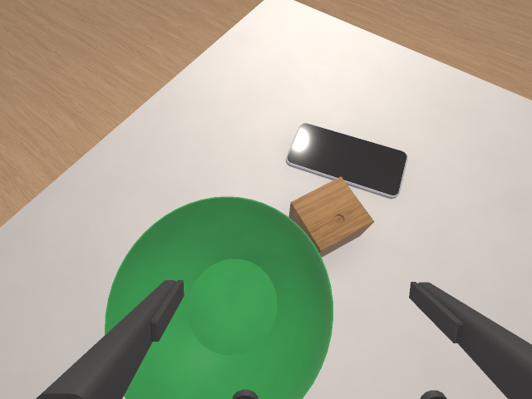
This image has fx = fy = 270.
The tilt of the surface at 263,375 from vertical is 39 deg.
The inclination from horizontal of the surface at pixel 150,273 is 60 deg.
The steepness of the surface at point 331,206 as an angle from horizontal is 0 deg.
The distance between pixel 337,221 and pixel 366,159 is 126 mm.
